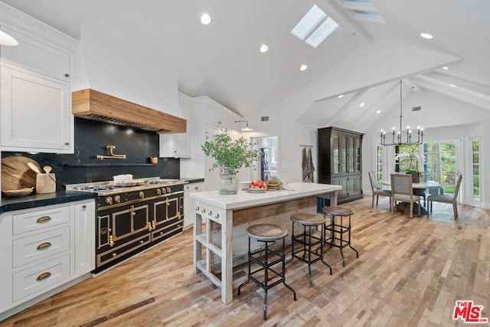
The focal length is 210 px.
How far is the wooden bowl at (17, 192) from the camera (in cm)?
205.1
